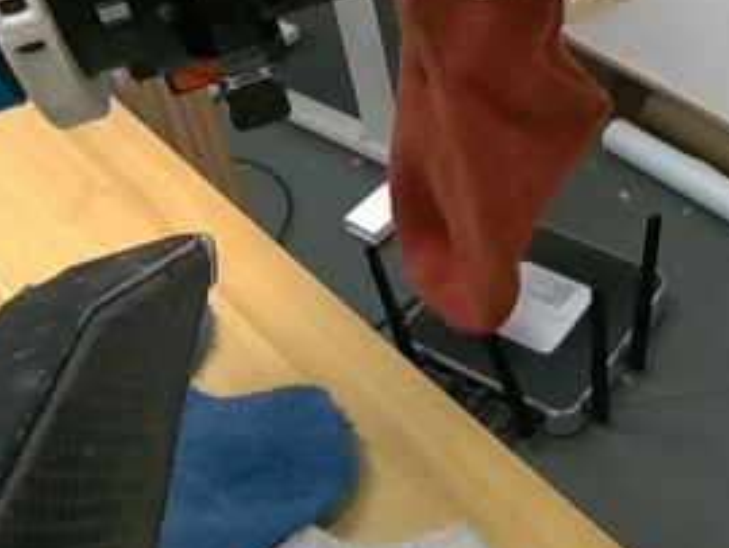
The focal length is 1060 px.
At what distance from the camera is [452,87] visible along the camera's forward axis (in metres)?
0.298

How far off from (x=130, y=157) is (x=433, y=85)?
265 mm

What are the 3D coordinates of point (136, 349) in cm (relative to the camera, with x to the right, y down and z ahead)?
(-1.8, 0.6, 8.8)

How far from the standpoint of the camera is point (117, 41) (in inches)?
8.68

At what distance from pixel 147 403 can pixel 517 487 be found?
286 millimetres

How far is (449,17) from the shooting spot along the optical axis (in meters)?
0.278

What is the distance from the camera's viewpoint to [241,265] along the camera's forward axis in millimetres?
462

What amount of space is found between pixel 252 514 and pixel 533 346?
0.763 meters

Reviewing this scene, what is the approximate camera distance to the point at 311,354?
1.378ft

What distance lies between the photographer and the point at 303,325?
431 mm

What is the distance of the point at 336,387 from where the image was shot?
0.407m

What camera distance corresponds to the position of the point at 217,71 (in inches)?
9.23

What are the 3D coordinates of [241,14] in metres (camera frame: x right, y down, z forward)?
(-0.025, -0.053, 0.216)

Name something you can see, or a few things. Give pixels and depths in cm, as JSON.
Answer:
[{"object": "hanging red sock", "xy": [484, 141], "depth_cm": 31.3}]
